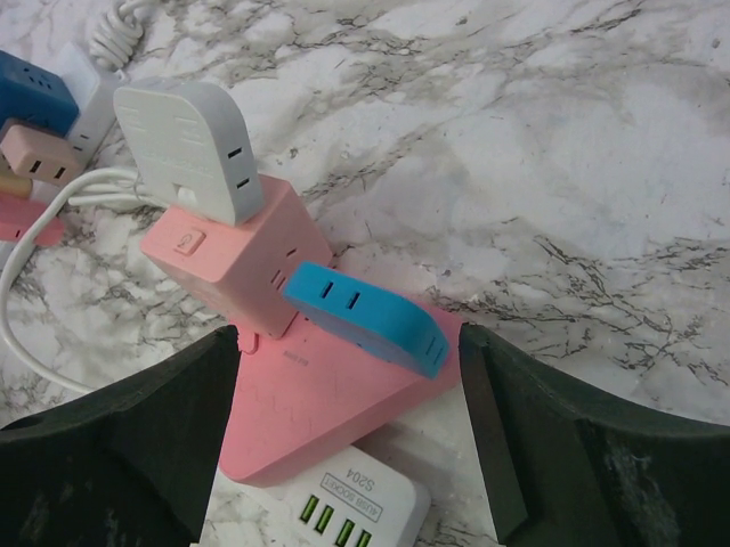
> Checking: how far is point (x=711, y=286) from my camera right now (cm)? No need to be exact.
Looks like 19 cm.
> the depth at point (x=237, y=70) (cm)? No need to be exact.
34 cm from the camera.
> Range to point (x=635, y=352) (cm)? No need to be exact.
It's roughly 20 cm from the lens.
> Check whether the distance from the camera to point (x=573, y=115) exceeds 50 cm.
No
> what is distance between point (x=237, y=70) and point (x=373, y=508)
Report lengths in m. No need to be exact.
It's about 0.31 m.
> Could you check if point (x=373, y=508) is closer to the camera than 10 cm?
No
